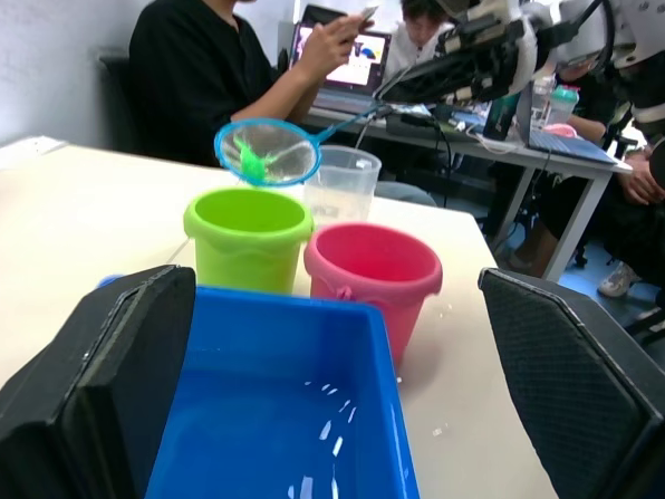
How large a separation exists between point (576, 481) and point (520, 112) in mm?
1333

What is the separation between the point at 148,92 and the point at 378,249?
0.726 metres

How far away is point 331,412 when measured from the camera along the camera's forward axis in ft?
0.979

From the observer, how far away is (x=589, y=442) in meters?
0.065

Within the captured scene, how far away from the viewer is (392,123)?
1.236m

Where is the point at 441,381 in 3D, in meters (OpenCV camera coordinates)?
(0.089, 0.109, 0.363)

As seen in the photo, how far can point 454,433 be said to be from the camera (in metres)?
0.313

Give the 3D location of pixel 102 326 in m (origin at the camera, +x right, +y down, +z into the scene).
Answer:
(-0.034, 0.011, 0.064)

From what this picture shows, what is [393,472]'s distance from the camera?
19.6 cm

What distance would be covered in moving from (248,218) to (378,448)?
0.255 meters

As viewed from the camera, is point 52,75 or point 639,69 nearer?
point 639,69

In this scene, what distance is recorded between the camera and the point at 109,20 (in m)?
0.897

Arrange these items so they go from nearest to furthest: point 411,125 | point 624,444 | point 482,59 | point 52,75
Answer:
point 624,444
point 482,59
point 52,75
point 411,125

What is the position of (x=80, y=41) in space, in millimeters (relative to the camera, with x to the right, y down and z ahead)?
(-482, -397, 830)

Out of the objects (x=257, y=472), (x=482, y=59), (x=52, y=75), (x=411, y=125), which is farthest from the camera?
(x=411, y=125)

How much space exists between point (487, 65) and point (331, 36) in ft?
2.232

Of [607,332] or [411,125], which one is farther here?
[411,125]

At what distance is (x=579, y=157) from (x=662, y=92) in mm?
890

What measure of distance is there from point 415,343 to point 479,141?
94.0 centimetres

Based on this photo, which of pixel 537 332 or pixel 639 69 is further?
pixel 639 69

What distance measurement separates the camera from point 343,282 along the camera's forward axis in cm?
31.7

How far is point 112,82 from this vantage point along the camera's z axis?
93.5 centimetres

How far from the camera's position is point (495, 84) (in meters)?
0.340
